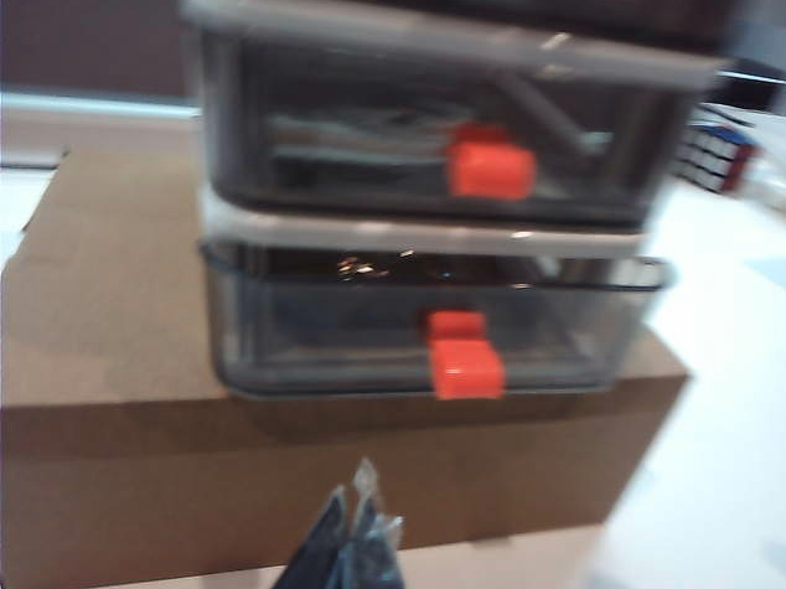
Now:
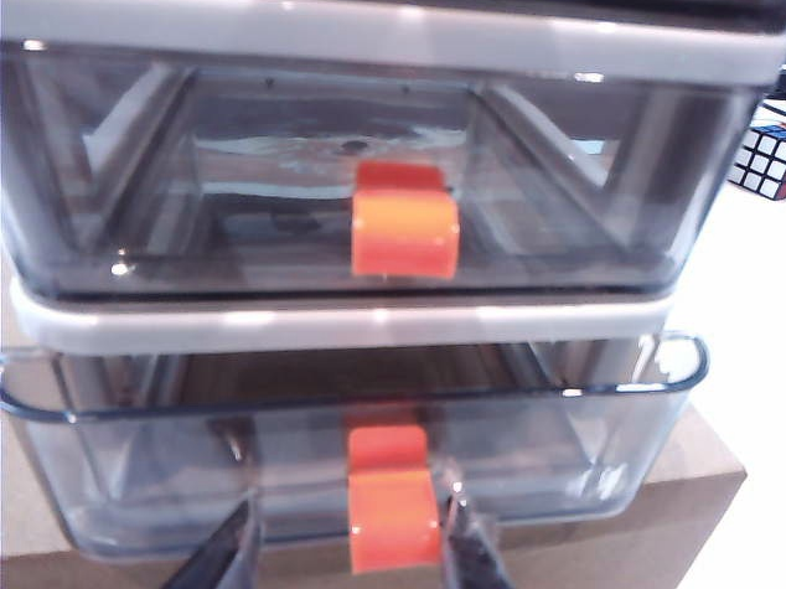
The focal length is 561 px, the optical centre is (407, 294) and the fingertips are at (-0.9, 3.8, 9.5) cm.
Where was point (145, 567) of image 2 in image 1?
[271, 414]
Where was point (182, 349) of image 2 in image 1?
[329, 245]
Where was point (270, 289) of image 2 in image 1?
[388, 208]
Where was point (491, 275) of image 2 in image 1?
[532, 208]
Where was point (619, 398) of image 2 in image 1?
[616, 293]
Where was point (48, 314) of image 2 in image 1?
[240, 212]
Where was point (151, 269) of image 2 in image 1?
[311, 186]
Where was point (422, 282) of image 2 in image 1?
[488, 208]
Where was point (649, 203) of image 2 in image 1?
[633, 166]
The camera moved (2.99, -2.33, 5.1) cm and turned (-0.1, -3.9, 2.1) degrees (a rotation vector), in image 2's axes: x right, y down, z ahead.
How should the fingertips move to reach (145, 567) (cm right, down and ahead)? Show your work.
In image 1: (271, 414)
Lens distortion: small
With the camera's turn undone = (271, 414) rotated by (0.1, 3.9, -2.1) degrees = (315, 415)
Parallax in x = 315 - 145 = 170 px
Pixels from centre = 315 - 407 = -92 px
Depth = (focal length · move right - pixels from centre · move ahead) / parallax = (561 · 2.99 - (-92) · 5.1) / 170 = (1677.39 - (-469.2)) / 170 = 2146.59 / 170 = 12.6 cm
Right of the camera = (x - centre x) · depth / focal length = (145 - 407) · 12.6 / 561 = -5.9 cm
Down from the camera = (y - centre y) · depth / focal length = (567 - 294) · 12.6 / 561 = 6.1 cm
Offset = (right, down, depth) - fingertips = (-5.9, 6.1, 12.6) - (-0.9, 3.8, 9.5) = (-5.0, 2.3, 3.1) cm
Between the fingers? no
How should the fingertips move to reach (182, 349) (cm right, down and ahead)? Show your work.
In image 1: (329, 245)
Lens distortion: small
With the camera's turn undone = (329, 245) rotated by (0.1, 3.9, -2.1) degrees = (366, 247)
Parallax in x = 366 - 182 = 184 px
Pixels from centre = 366 - 407 = -41 px
Depth = (focal length · move right - pixels from centre · move ahead) / parallax = (561 · 2.99 - (-41) · 5.1) / 184 = (1677.39 - (-209.1)) / 184 = 1886.49 / 184 = 10.3 cm
Right of the camera = (x - centre x) · depth / focal length = (182 - 407) · 10.3 / 561 = -4.1 cm
Down from the camera = (y - centre y) · depth / focal length = (349 - 294) · 10.3 / 561 = 1.0 cm
Offset = (right, down, depth) - fingertips = (-4.1, 1.0, 10.3) - (-0.9, 3.8, 9.5) = (-3.2, -2.8, 0.8) cm
Between the fingers? no
